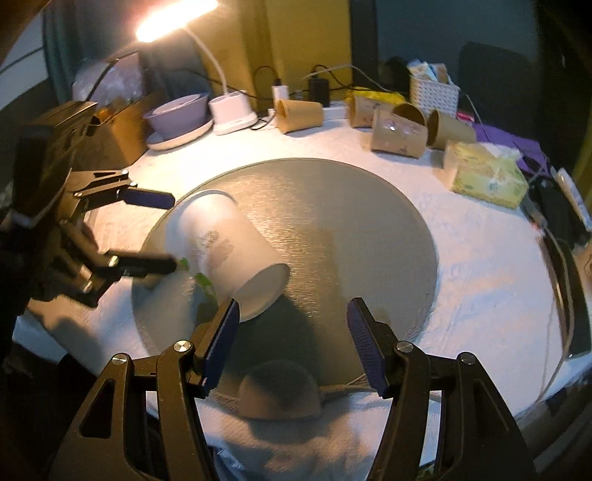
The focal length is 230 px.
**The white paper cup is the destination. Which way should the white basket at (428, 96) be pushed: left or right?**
left

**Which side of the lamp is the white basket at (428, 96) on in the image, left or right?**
right

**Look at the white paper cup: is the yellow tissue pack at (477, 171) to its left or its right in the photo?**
right

